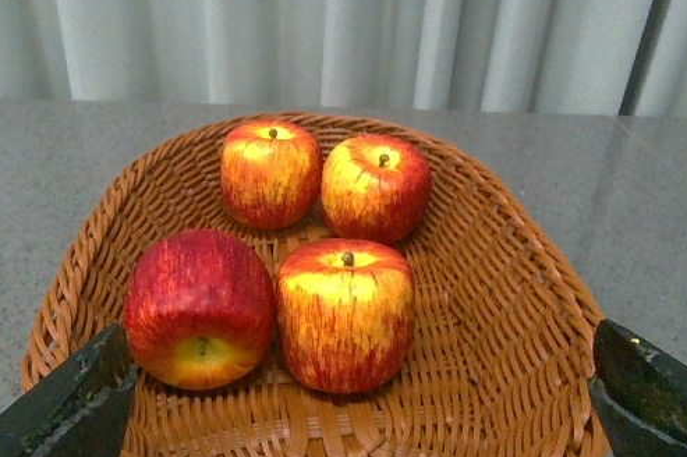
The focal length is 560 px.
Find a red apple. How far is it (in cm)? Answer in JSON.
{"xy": [271, 159], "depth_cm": 35.7}
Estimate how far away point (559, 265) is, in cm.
26.5
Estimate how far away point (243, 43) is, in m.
0.643
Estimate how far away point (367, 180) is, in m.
0.338
